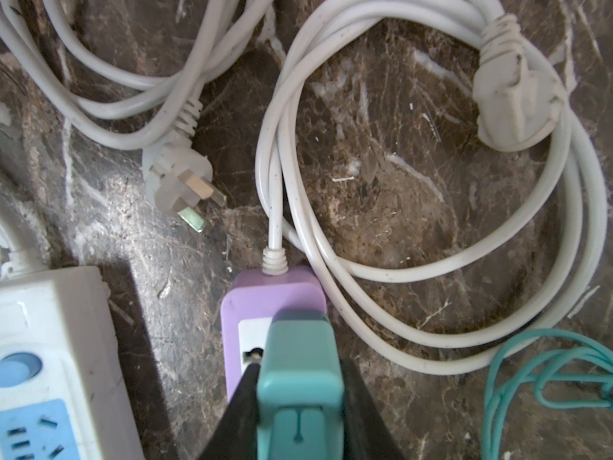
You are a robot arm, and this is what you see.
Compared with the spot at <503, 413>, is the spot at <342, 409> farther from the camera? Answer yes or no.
no
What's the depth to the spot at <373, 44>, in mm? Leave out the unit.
140
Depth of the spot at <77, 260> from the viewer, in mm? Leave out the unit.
139
